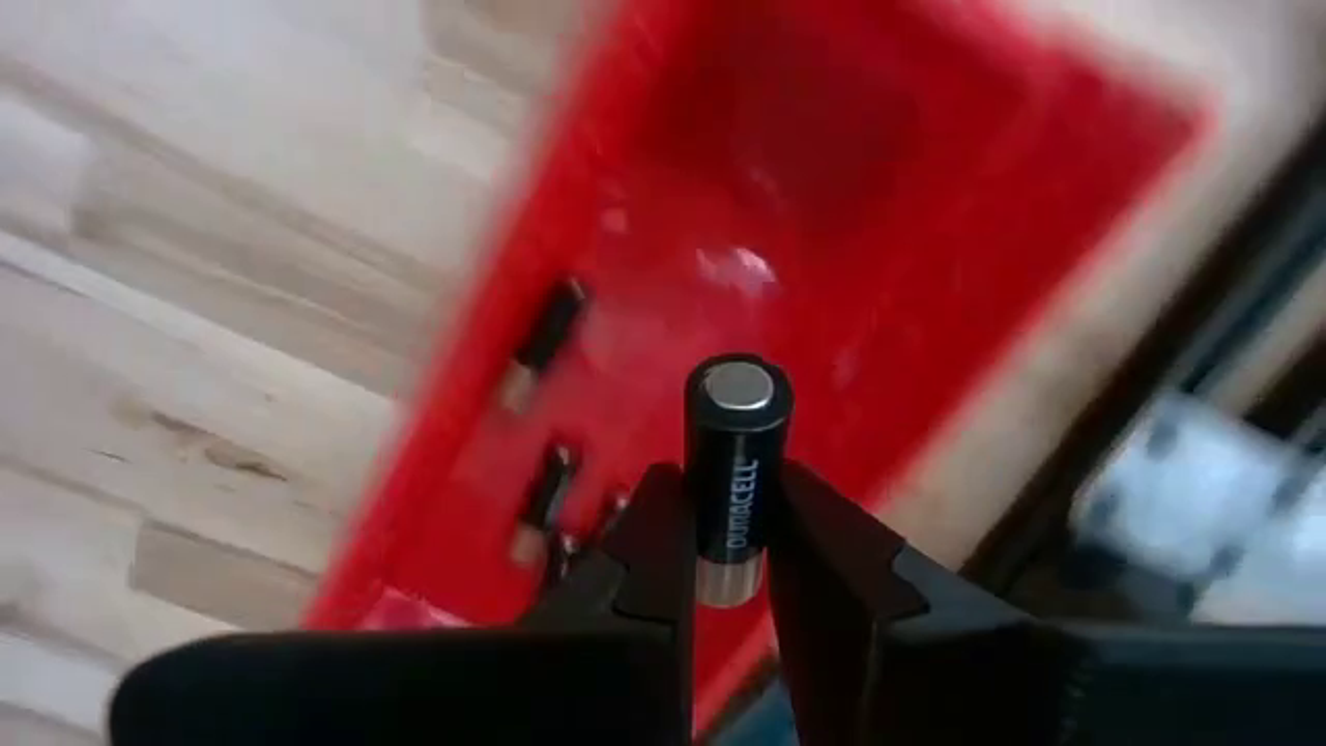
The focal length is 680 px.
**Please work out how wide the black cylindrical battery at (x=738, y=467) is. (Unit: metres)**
approximately 0.012 metres

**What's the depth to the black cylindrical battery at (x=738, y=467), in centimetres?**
approximately 8.4 centimetres

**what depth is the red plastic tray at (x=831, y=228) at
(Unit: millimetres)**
approximately 220 millimetres

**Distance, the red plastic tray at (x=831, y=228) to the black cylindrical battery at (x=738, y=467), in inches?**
approximately 6.1 inches

